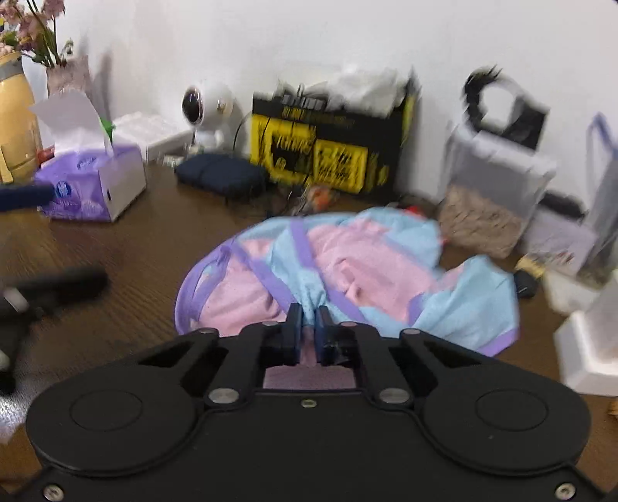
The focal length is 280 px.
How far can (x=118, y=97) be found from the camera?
0.52m

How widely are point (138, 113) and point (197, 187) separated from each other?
35.3 cm

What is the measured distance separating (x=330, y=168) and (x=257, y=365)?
269 millimetres

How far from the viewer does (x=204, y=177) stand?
0.32m

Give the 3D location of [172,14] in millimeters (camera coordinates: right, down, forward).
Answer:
(-247, -414, 358)

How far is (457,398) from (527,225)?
0.27m

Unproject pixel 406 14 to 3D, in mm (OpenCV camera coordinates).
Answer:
(114, -264, 243)

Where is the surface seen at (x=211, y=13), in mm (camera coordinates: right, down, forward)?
(-156, -367, 337)

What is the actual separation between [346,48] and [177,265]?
311 millimetres

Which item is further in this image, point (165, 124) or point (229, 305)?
point (165, 124)

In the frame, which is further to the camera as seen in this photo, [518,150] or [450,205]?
[450,205]

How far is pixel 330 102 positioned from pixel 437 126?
13.1 centimetres

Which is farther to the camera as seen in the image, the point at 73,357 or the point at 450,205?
the point at 450,205

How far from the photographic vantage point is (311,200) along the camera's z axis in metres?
0.31

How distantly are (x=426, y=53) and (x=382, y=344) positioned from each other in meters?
0.33

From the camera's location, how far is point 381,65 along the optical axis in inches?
11.51

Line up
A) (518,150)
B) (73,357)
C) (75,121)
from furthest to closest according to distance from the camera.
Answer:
(75,121)
(518,150)
(73,357)

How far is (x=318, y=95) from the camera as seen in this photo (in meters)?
0.28

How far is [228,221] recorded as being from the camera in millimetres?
279

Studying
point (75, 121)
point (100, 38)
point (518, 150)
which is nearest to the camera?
point (518, 150)

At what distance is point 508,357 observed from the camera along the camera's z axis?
0.16 metres

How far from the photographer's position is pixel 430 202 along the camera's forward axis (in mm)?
333

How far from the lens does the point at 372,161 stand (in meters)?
0.29
